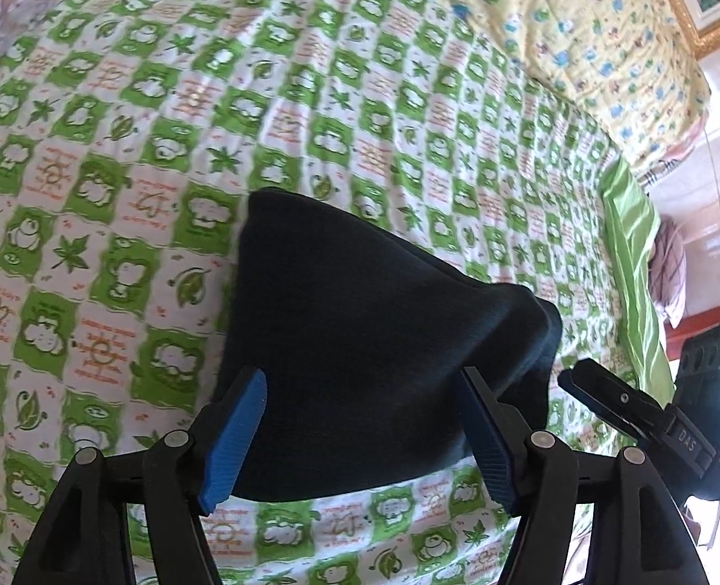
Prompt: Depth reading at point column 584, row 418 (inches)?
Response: 13.3 inches

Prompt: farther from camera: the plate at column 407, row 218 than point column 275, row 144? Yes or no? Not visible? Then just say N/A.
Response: N/A

